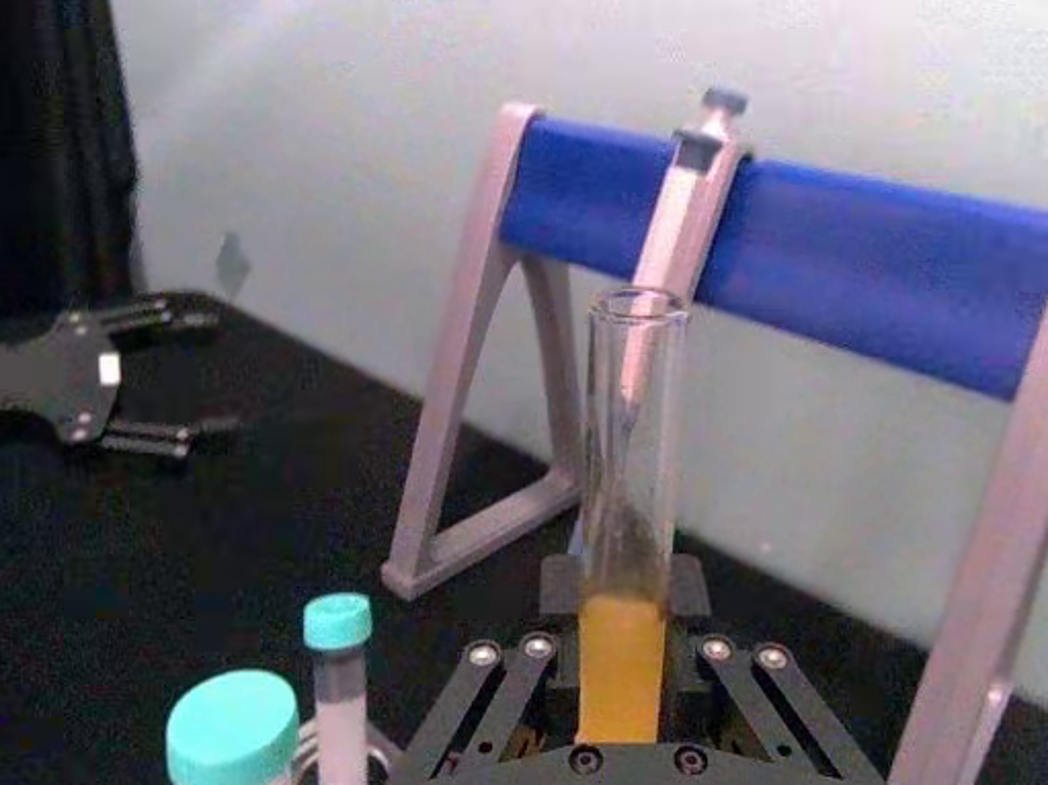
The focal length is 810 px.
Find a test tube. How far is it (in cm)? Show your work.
Location: (230, 732)
Endpoints: (167, 742), (296, 742)
Size in the image = 296 − 167 = 129 px
Real size ≈ 3.3 cm
Depth = focal length × real size / size in the image = 810 × 3.3 / 129 = 20.7 cm
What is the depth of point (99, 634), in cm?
42.0
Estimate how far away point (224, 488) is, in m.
0.554
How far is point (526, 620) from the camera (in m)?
0.456
